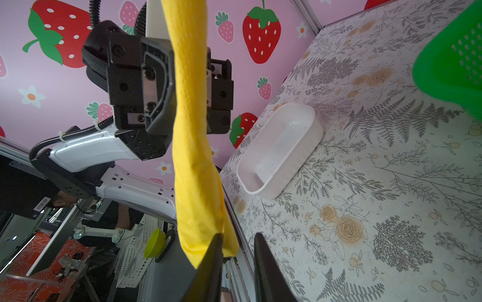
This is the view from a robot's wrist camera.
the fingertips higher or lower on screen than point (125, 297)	higher
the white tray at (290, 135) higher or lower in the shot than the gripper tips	higher
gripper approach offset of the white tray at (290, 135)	390 mm
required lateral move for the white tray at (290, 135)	right
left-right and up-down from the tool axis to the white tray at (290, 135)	156 mm right / 106 mm down
